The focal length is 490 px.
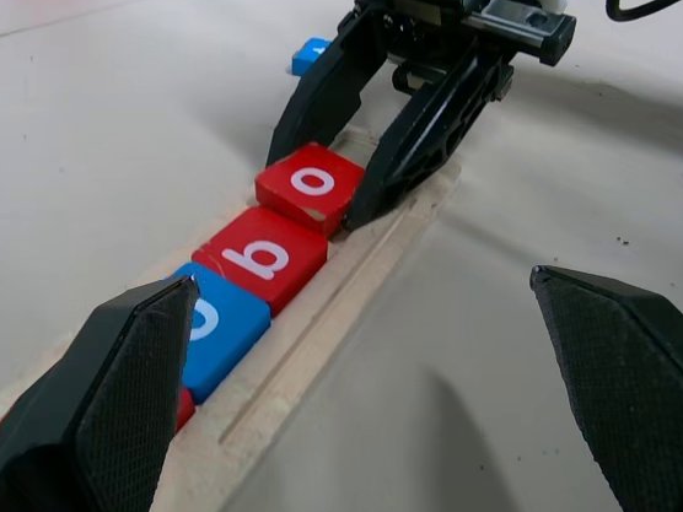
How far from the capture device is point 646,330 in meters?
0.07

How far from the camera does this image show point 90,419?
5.7 cm

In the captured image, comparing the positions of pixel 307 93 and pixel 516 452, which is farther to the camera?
pixel 307 93

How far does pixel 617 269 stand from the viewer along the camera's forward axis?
0.573 ft

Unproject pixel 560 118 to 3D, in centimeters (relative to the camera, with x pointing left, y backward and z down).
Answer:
(-11.0, -24.6, -6.9)

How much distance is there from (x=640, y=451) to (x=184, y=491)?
8.7 centimetres

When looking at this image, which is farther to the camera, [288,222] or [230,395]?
[288,222]

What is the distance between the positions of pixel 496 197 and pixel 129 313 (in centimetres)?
15.8

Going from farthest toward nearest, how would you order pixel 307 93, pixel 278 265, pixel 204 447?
pixel 307 93
pixel 278 265
pixel 204 447

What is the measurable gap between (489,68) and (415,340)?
0.10m

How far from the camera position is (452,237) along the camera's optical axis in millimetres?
176

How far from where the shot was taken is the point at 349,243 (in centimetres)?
16.3

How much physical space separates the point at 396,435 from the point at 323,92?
0.413ft

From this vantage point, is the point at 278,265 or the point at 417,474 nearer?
the point at 417,474

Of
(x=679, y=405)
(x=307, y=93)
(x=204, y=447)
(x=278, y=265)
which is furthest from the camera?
(x=307, y=93)

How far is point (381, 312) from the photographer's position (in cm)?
14.9

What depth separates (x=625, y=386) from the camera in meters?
0.07

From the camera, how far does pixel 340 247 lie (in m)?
0.16

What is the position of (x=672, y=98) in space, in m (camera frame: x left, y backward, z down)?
(-0.186, -0.275, -0.089)

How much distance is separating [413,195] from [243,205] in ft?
0.21

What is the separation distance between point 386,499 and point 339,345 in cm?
4.2

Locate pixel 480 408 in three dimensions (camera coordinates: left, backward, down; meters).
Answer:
(-0.037, -0.129, 0.041)

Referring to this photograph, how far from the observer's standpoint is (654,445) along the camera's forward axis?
0.07m
